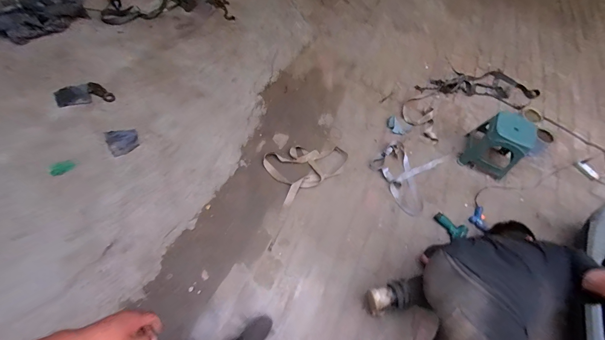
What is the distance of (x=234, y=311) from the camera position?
4.439ft

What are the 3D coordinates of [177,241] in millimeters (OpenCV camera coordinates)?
(-668, 381, 1485)

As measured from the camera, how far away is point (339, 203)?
1716 millimetres

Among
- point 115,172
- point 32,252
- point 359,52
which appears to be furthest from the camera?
point 359,52

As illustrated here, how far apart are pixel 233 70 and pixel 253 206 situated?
1.187 meters

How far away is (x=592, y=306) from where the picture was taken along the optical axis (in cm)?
114.1

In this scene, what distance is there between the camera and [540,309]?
1116 mm

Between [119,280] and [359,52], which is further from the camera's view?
[359,52]

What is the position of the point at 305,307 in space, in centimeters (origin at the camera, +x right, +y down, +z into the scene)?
(1.6, 69.0, 139.2)

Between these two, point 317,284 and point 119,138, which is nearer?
point 317,284

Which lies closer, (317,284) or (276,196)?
(317,284)

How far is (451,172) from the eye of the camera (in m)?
1.887

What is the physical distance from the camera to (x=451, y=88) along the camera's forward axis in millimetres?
2231

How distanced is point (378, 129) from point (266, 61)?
1.028m

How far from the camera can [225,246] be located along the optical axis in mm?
1507

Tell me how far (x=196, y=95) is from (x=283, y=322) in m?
1.611

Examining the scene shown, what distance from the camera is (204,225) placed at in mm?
1550

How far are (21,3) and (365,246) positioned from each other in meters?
2.756

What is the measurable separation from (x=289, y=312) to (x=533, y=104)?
2.457 metres

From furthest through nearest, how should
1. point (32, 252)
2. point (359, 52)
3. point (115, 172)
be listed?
point (359, 52), point (115, 172), point (32, 252)

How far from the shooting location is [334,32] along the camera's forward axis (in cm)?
264.6

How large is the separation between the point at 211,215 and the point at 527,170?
217.1 cm

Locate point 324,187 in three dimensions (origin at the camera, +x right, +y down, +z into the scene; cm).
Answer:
(13.5, 10.9, 173.0)
